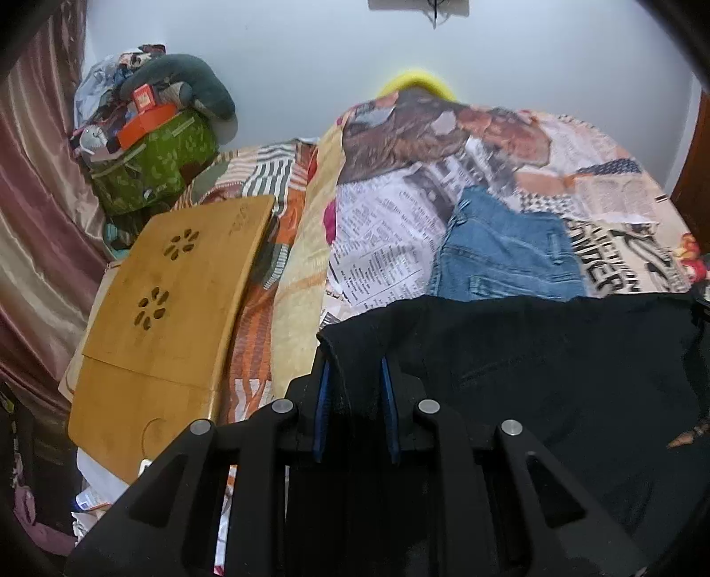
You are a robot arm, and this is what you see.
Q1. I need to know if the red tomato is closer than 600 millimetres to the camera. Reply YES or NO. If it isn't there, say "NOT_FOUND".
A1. NOT_FOUND

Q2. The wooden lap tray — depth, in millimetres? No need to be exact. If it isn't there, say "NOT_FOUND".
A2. 337

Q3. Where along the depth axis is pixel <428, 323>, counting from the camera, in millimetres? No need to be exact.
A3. 159

